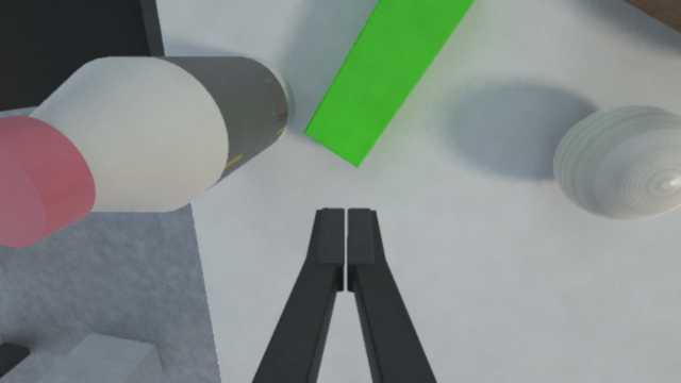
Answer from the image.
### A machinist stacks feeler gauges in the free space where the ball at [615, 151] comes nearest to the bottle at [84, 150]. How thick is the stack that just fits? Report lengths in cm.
14.9 cm

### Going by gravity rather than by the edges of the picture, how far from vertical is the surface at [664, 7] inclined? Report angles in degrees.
0°

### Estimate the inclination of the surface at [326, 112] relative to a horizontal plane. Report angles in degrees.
0°

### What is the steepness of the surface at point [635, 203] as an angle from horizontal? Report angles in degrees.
25°

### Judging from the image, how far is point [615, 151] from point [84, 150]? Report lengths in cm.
19.4 cm

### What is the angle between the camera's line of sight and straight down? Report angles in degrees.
25°

